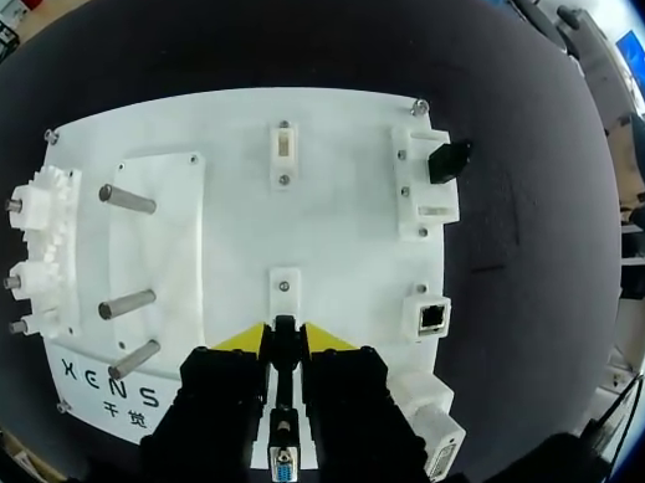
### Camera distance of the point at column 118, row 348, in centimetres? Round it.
12

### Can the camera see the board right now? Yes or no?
Yes

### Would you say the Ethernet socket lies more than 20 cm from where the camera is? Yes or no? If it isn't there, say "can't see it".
No

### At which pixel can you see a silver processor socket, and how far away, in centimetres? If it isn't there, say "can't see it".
can't see it

